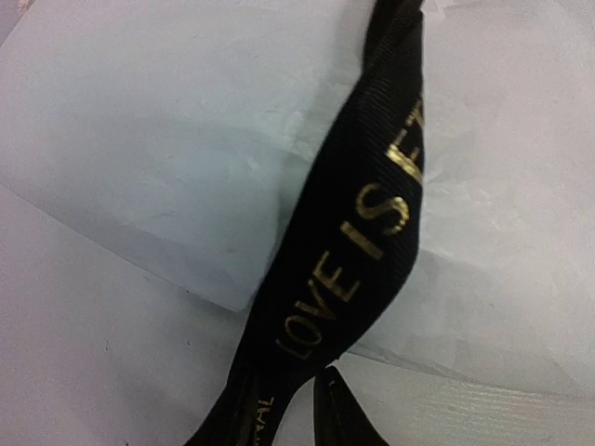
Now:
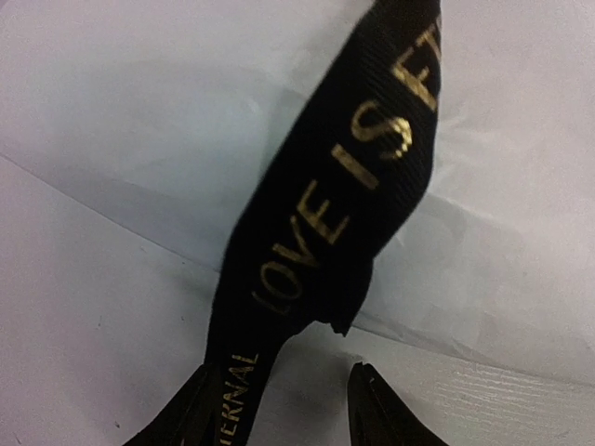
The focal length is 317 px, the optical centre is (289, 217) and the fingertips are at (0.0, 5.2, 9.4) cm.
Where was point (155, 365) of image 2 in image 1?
[162, 385]
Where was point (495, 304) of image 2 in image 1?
[467, 331]
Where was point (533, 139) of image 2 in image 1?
[502, 187]
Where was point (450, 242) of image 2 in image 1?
[426, 282]
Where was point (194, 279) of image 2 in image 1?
[199, 310]
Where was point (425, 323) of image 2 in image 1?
[407, 348]
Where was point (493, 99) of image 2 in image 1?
[466, 152]
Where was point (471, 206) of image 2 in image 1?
[444, 252]
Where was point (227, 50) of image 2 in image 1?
[226, 109]
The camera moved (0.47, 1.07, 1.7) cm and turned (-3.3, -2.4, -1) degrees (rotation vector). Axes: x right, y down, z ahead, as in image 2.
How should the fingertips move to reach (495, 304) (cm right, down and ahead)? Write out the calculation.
In image 1: (467, 331)
Lens distortion: too large to triangulate
Estimated depth ≈ 8.6 cm
Right of the camera ≈ 6.7 cm
Down from the camera ≈ 2.8 cm
Offset = (right, down, depth) - fingertips = (6.7, 2.8, 8.6) - (0.0, 5.2, 9.4) = (6.7, -2.4, -0.8) cm
Would the fingertips close on that exact spot? no
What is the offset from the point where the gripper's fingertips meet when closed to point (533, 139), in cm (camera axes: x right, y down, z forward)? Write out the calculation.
In image 1: (502, 187)
Lens distortion: too large to triangulate
Estimated depth ≈ 8.7 cm
Right of the camera ≈ 8.6 cm
Down from the camera ≈ -2.7 cm
Offset = (right, down, depth) - fingertips = (8.6, -2.7, 8.7) - (0.0, 5.2, 9.4) = (8.6, -7.9, -0.7) cm
Would the fingertips close on that exact spot? no
